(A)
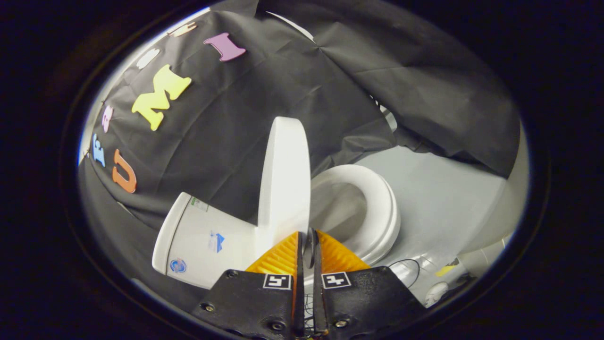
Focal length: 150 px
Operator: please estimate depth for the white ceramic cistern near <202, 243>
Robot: From where the picture was taken, the white ceramic cistern near <202, 243> is about 11.8in away.
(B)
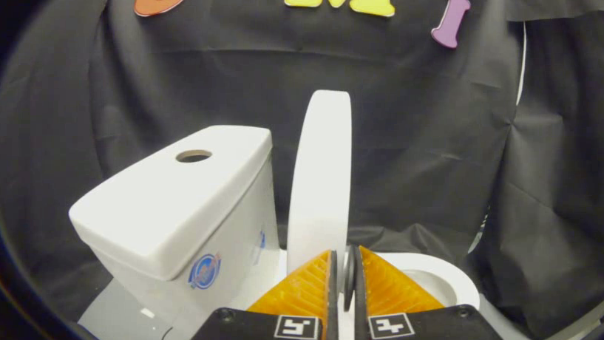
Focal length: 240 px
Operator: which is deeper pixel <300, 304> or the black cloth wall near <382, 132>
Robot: Comparing the black cloth wall near <382, 132> and pixel <300, 304>, the more distant object is the black cloth wall near <382, 132>.
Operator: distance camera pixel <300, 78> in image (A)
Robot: The camera sees pixel <300, 78> in image (A) at a depth of 27.7in.
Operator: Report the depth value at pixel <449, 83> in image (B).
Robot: The depth of pixel <449, 83> in image (B) is 30.1in.
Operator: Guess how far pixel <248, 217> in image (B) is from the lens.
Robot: In camera coordinates, pixel <248, 217> in image (B) has a depth of 12.6in.
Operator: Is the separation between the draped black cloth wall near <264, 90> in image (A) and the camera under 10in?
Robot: No.
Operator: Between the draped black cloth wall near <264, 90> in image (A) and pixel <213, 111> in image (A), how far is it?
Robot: In the real scene, pixel <213, 111> in image (A) and the draped black cloth wall near <264, 90> in image (A) are separated by 12.5in, point to point.
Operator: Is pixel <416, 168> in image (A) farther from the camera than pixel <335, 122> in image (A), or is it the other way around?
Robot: When pixel <416, 168> in image (A) and pixel <335, 122> in image (A) are compared by camera distance, the farther is pixel <335, 122> in image (A).
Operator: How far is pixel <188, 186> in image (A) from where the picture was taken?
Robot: The estimated depth of pixel <188, 186> in image (A) from the camera is 30.4in.
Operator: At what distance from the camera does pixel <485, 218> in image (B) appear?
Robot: In camera coordinates, pixel <485, 218> in image (B) has a depth of 36.1in.
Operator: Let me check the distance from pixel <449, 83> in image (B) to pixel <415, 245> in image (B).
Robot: In the real scene, pixel <449, 83> in image (B) and pixel <415, 245> in image (B) are separated by 35.9in, point to point.
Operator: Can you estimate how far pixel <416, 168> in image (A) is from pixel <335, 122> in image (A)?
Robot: Pixel <416, 168> in image (A) lies at a distance from pixel <335, 122> in image (A) of about 23.6in.
